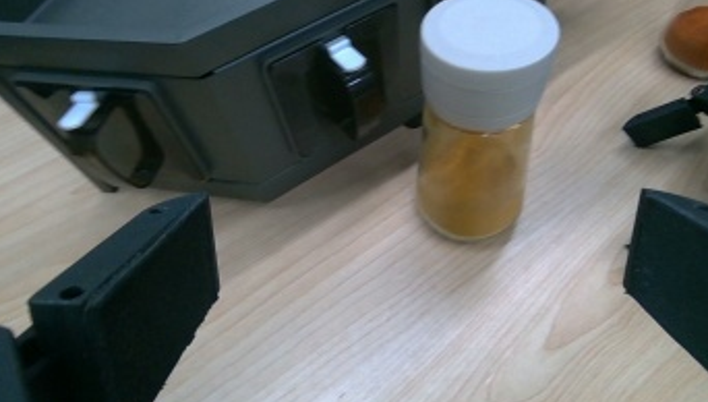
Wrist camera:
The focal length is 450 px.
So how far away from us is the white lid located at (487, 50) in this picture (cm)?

~16.3 cm

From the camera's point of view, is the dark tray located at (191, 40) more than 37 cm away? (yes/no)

no

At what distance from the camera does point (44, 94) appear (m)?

~0.229 m

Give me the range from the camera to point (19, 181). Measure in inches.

~13.8 in

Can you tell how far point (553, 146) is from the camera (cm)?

~31.2 cm

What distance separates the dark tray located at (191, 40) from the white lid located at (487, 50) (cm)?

~12.2 cm

